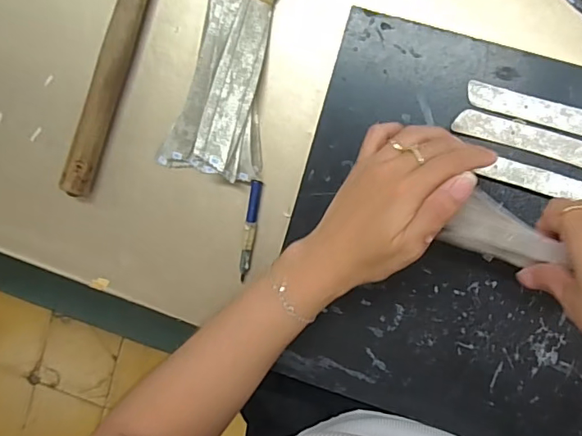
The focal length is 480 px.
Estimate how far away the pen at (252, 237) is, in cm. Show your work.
Edges: (257, 180), (243, 281)
Physical span across the line of sight ≈ 9.0 cm
Span in the image = √((257 − 243)² + (281 − 180)²) = 102 px
Distance = focal length × physical span ÷ span in the image = 480 × 9.0 ÷ 102 = 42.4 cm
